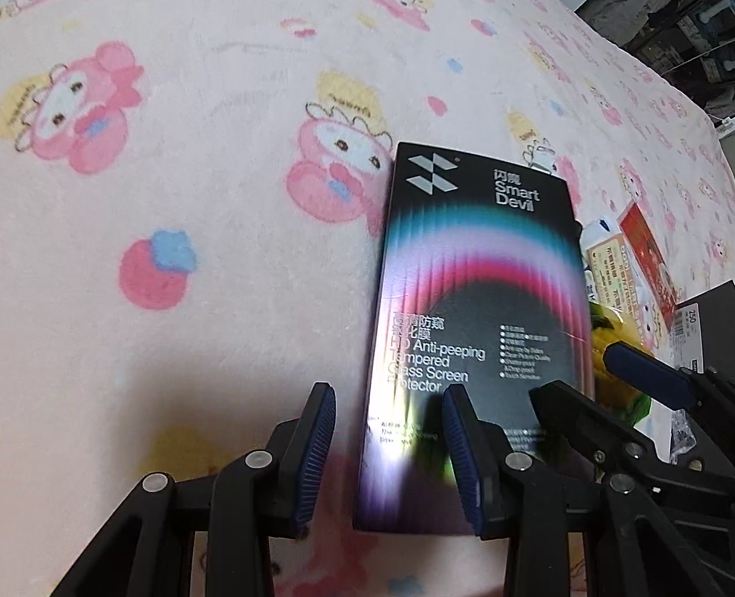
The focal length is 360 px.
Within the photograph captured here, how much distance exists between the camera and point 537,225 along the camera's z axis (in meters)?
0.161

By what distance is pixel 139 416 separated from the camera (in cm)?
9.9

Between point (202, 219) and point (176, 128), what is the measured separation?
4.9 centimetres

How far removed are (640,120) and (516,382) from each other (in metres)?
0.758

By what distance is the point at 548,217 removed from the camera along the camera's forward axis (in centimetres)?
16.4

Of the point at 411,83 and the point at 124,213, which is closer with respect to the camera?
the point at 124,213

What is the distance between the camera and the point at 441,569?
0.129 m

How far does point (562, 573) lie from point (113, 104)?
0.221 metres

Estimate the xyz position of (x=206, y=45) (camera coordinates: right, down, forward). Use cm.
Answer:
(-9.2, -14.1, 14.6)

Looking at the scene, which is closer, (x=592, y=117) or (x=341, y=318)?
(x=341, y=318)

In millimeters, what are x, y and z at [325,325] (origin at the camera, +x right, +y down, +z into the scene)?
(-17, 10, 137)

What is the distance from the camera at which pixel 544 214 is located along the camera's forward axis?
164 millimetres

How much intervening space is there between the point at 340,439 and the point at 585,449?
92 millimetres

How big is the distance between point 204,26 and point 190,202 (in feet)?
0.429

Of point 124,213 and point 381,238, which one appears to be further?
point 381,238

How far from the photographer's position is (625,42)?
43.34 inches

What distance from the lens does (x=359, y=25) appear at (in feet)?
0.671

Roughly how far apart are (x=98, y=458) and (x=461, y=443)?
0.122 meters

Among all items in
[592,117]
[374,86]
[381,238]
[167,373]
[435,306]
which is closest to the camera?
[167,373]

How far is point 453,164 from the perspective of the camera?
16.9 centimetres

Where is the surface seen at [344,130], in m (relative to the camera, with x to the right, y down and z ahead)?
(-0.013, -0.086, 0.168)

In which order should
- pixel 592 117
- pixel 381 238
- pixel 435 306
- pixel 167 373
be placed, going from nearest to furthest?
pixel 167 373
pixel 435 306
pixel 381 238
pixel 592 117

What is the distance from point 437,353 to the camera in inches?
5.18
